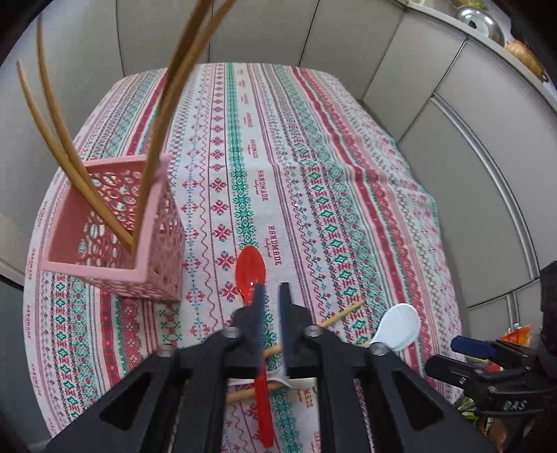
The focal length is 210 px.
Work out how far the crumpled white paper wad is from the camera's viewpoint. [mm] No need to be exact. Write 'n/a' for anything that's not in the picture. n/a
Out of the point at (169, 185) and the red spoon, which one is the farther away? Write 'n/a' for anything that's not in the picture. red spoon
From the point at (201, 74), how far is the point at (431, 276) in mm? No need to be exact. 577
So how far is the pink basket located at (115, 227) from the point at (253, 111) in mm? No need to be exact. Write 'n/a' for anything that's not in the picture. 287
